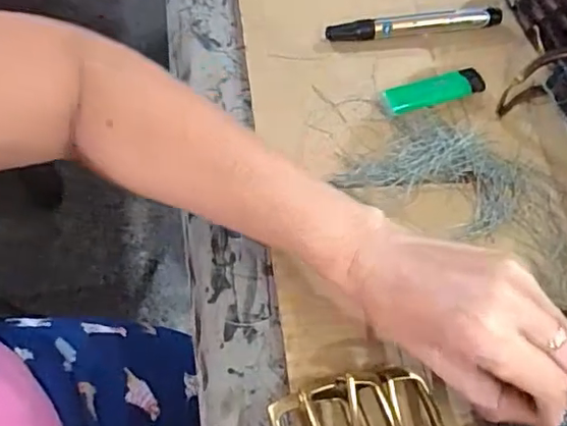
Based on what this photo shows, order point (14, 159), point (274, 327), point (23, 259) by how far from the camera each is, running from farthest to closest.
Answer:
point (23, 259)
point (274, 327)
point (14, 159)

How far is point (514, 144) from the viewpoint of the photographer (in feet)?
1.391

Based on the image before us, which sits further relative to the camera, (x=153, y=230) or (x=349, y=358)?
(x=153, y=230)

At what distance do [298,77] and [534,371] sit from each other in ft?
0.908

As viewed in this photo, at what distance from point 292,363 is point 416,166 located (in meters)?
0.165

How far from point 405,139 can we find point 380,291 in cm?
15.4

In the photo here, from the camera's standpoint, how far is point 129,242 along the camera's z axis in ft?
4.189

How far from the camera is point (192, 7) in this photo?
0.490m

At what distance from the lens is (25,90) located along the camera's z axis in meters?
0.305

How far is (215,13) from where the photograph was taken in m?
0.486

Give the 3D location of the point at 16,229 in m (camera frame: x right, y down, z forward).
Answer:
(-0.587, 0.037, 1.262)

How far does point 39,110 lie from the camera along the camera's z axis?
311 mm

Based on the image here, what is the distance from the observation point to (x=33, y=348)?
419 millimetres

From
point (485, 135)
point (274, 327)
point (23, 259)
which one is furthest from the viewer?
point (23, 259)

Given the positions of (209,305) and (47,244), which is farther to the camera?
(47,244)

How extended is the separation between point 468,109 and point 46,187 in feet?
3.628

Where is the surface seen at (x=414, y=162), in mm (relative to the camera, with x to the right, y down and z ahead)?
(93, -36, 405)

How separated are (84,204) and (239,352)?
1.060m

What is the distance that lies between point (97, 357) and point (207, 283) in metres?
0.127

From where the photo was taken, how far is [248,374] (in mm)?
335

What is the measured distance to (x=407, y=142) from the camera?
0.415 metres

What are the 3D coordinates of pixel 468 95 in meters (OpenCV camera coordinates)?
(0.143, -0.091, 0.443)

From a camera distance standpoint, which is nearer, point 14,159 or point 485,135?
point 14,159
